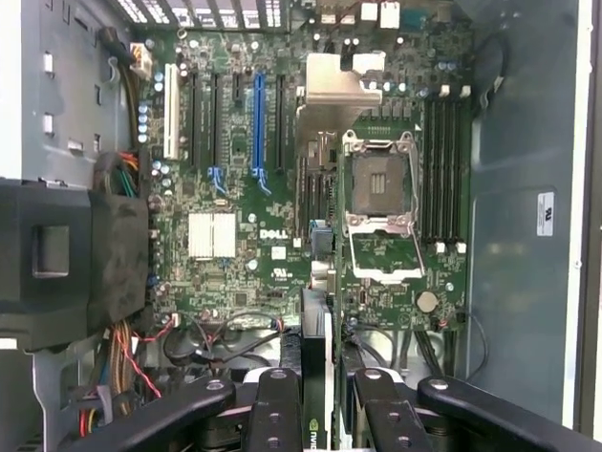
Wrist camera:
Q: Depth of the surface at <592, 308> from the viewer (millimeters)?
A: 221 millimeters
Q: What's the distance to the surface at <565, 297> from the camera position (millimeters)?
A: 225 millimeters
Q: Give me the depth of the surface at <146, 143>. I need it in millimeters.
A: 357 millimeters
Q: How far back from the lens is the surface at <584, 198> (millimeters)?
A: 220 millimeters
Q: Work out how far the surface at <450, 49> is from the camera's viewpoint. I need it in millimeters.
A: 366 millimeters
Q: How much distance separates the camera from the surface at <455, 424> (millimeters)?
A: 93 millimeters
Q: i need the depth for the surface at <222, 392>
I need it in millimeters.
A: 93 millimeters
